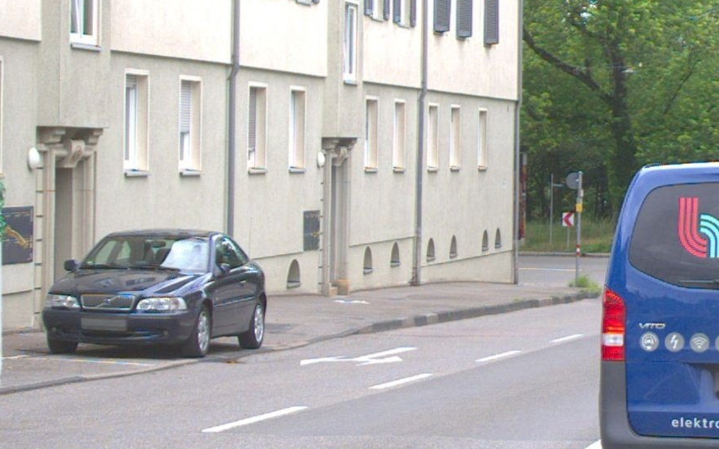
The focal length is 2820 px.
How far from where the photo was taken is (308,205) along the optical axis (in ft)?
161

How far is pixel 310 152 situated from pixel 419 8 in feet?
28.3

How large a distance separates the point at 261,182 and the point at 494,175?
22701 mm

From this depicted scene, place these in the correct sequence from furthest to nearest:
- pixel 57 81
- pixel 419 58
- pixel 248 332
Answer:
1. pixel 419 58
2. pixel 57 81
3. pixel 248 332

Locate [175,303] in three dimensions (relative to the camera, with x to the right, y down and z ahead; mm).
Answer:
(-1998, 858, 30724)

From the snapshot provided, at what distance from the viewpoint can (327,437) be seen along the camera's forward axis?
1991 centimetres

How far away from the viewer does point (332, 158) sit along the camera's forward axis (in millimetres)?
50736

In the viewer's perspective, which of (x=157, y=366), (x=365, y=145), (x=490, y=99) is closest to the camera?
(x=157, y=366)

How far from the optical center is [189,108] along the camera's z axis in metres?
41.7

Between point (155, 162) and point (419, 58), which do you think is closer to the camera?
point (155, 162)

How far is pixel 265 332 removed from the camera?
3364cm

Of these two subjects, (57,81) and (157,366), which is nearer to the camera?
(157,366)

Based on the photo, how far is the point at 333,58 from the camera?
50.3m

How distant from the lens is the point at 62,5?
117 ft

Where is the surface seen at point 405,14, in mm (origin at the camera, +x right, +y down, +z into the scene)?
(920, -4193, 56584)

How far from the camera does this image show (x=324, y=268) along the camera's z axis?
166 feet

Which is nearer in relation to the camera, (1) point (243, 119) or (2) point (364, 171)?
(1) point (243, 119)

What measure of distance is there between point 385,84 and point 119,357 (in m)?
25.6

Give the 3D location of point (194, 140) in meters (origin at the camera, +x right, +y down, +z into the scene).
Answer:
(-2.45, -1.25, 42.07)

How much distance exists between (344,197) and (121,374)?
24709 millimetres

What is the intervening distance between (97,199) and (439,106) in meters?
23.4

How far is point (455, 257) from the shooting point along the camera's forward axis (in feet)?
206

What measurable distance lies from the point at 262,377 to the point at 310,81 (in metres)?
21.3
